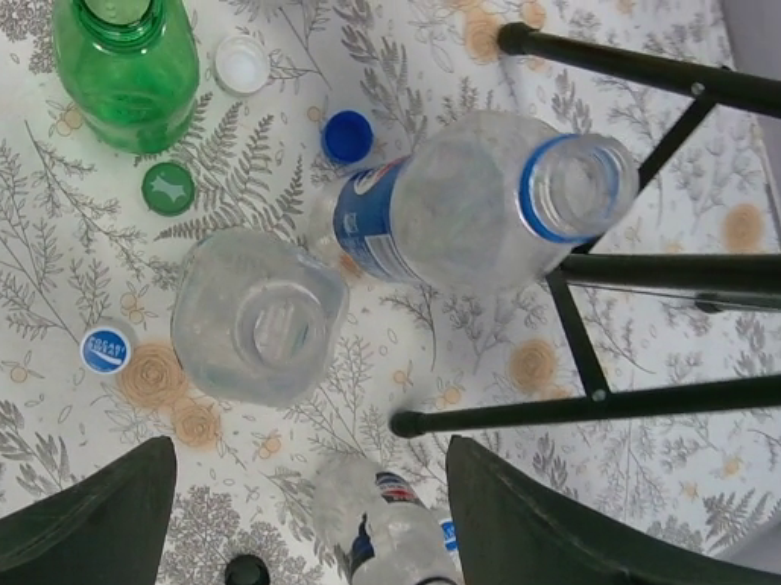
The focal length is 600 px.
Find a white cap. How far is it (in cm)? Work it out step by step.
Pixel: (243, 67)
Edge pixels: (242, 35), (242, 94)
Span in pixels = 94 - 35 = 59 px
True span ≈ 3.4 cm
Depth = focal length × true span / span in pixels = 600 × 3.4 / 59 = 34.6 cm
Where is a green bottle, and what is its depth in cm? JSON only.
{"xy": [125, 52], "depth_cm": 20.6}
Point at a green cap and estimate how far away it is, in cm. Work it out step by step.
Pixel: (169, 183)
Edge pixels: (142, 189), (195, 189)
Span in pixels = 195 - 142 = 53 px
True span ≈ 3.0 cm
Depth = focal length × true span / span in pixels = 600 × 3.0 / 53 = 34.0 cm
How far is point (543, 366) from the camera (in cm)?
43.6
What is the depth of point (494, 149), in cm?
18.6
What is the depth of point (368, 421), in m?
0.41
